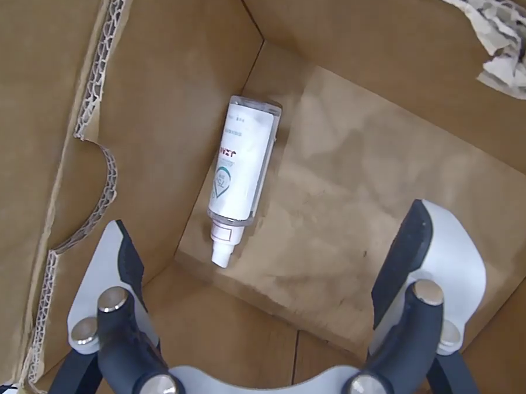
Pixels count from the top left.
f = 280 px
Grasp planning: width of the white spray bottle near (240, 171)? ~1.5 inches
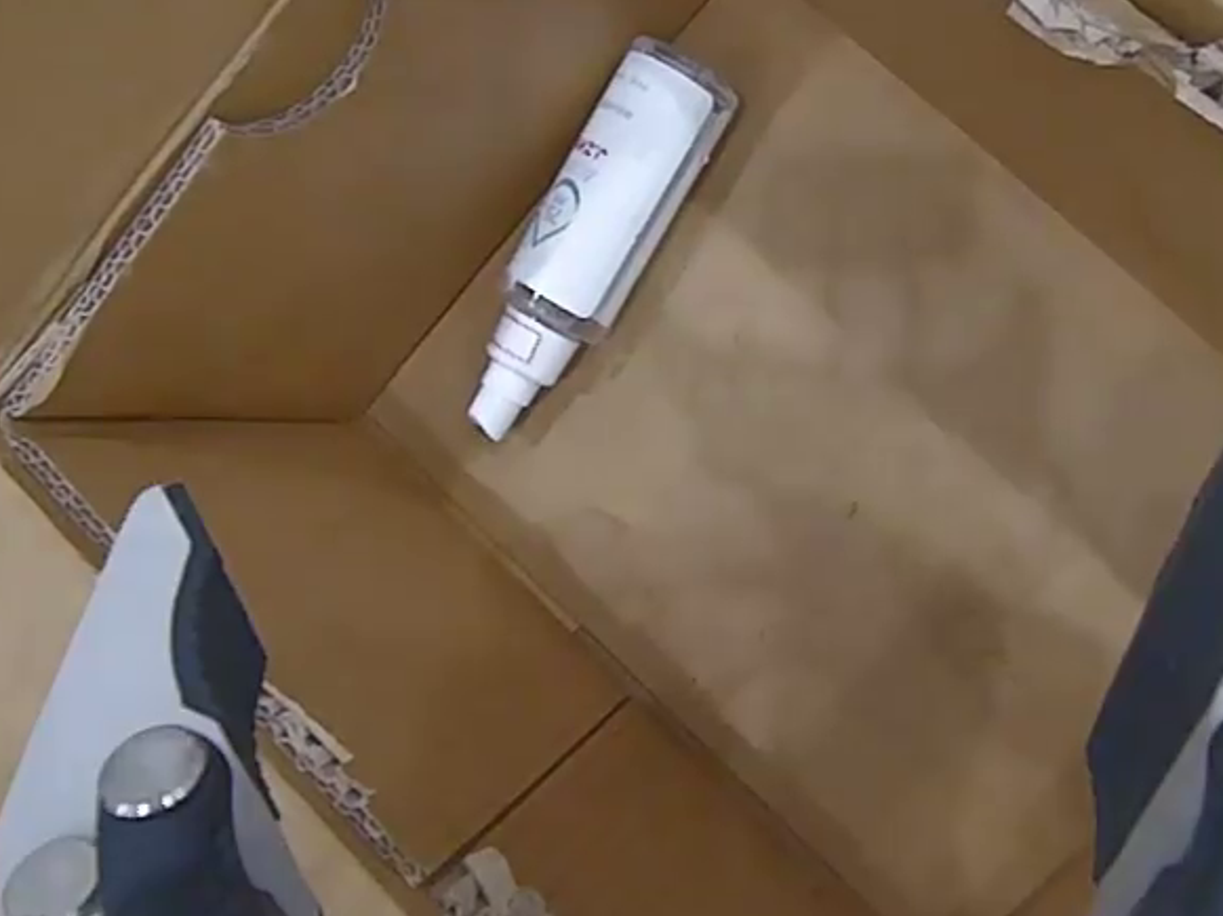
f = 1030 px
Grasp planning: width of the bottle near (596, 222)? ~1.6 inches
